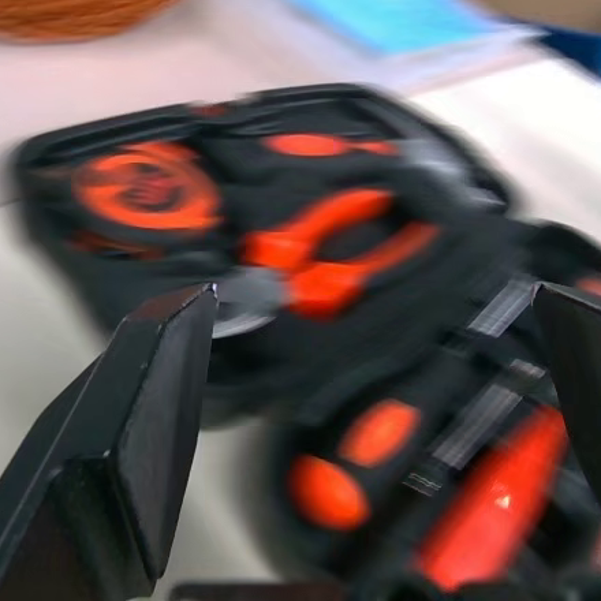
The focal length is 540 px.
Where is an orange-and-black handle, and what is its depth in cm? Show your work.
Location: (338, 484)
Edges: (357, 410), (409, 468)
Size in the image = √((409 - 357)² + (468 - 410)²) = 78 px
Actual size ≈ 2.6 cm
Depth = focal length × actual size / size in the image = 540 × 2.6 / 78 = 18.0 cm
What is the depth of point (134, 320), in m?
0.078
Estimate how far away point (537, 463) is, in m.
0.194
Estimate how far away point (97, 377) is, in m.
0.067
